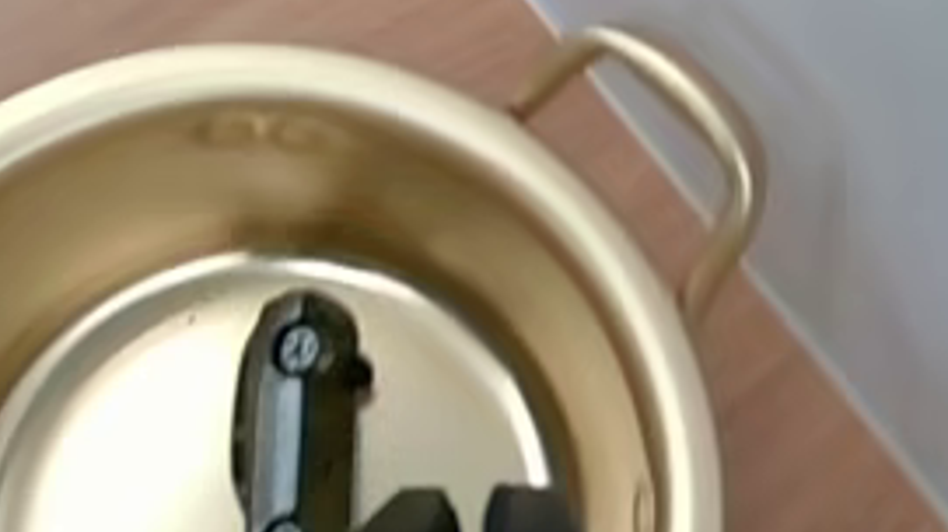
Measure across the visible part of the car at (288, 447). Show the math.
Real span ~ 2.6 cm
Edges: (233, 440), (358, 457)
Span in the image = sqrt((358 - 233)**2 + (457 - 440)**2) = 126 px
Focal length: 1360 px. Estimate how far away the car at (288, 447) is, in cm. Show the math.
Depth = focal length * real span / span in the image = 1360 * 2.6 / 126 = 28.1 cm
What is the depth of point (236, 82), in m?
0.25
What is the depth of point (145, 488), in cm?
29.0
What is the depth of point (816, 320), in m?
0.32
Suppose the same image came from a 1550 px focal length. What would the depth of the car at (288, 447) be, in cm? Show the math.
Depth = focal length * real span / span in the image = 1550 * 2.6 / 126 = 32.0 cm
